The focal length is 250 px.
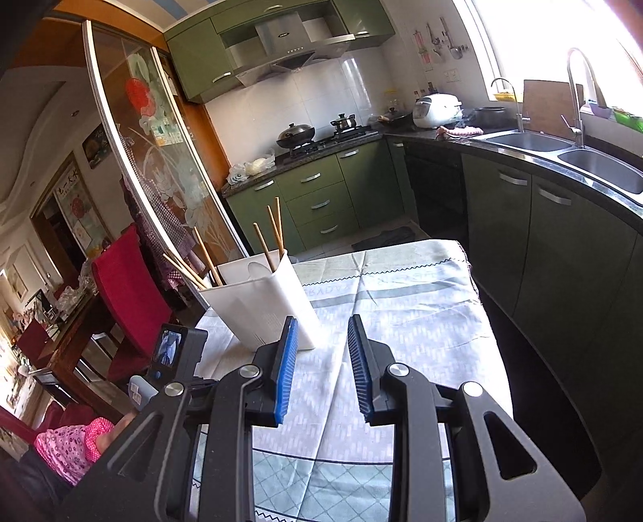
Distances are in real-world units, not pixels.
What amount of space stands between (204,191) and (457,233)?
1.57 metres

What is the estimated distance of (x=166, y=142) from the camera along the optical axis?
1.08 metres

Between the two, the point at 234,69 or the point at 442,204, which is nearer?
the point at 442,204

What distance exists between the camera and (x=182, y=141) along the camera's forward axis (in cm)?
130.1

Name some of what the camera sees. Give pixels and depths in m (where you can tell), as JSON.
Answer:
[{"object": "holder", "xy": [261, 313], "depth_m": 0.339}, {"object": "sink", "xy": [535, 141]}, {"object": "red chair", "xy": [129, 289], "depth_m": 0.920}, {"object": "pink sleeve", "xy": [68, 446]}]

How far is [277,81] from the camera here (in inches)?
67.93

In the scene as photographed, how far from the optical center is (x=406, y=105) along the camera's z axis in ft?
5.77

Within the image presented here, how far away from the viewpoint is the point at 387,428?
0.24m

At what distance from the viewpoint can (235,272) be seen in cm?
37.7

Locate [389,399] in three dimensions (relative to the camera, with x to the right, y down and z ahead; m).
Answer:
(0.023, 0.044, 0.070)

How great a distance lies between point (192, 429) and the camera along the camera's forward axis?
0.06 m

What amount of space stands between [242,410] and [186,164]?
1.63 meters

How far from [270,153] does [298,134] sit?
46.1 cm

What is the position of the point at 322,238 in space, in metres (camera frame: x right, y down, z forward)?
(0.022, -0.216, 1.990)

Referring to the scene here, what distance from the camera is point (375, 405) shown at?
0.224ft

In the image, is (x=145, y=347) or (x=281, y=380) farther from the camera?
(x=145, y=347)

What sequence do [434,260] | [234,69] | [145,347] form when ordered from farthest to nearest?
[234,69], [145,347], [434,260]

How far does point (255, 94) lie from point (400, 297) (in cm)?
219.2
